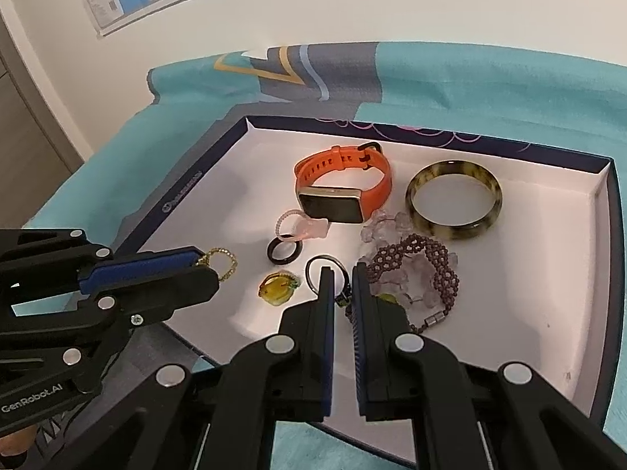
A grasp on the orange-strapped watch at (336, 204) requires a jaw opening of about 2.4in.
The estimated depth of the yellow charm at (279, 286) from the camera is 7.5in.
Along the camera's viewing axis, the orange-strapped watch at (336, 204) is 8.4in out.
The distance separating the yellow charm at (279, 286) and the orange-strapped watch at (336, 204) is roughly 2.4in.
